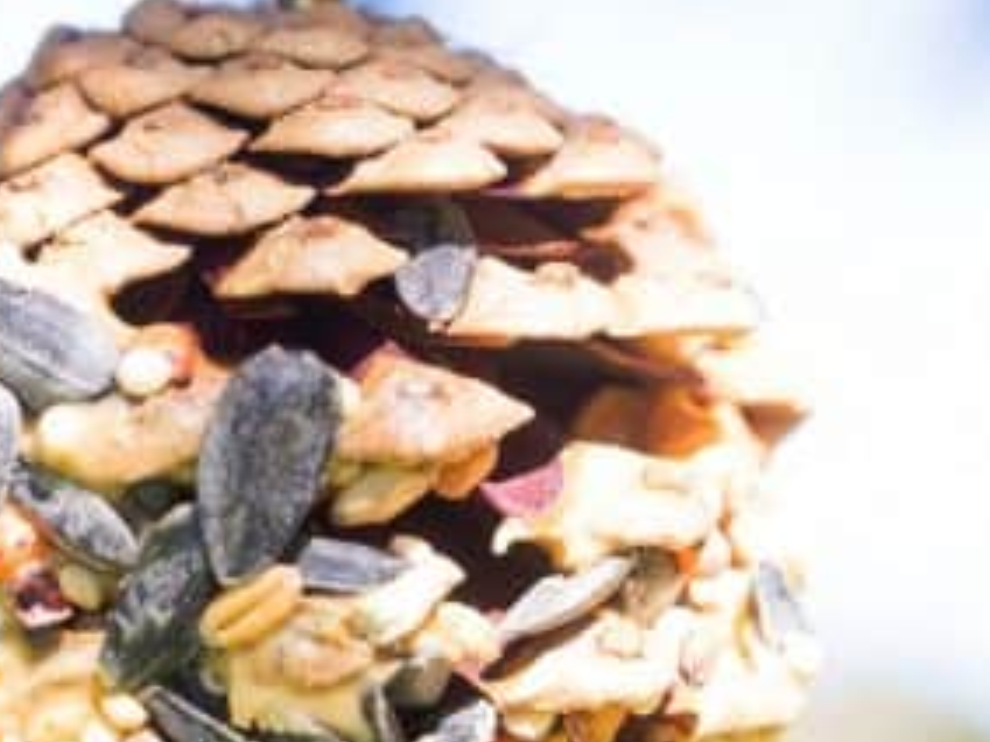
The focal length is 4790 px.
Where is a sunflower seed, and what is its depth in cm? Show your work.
Location: (267, 460)
Opposite edges: (229, 582), (299, 355)
Span in pixels = √((299 − 229)² + (582 − 355)²) = 238 px
Actual span ≈ 1.3 cm
Distance = focal length × actual span / span in pixels = 4790 × 1.3 / 238 = 26.2 cm
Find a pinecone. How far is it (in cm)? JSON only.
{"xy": [306, 596], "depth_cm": 25.8}
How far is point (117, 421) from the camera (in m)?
0.261
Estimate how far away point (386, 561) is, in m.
0.260
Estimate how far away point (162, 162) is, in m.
0.266
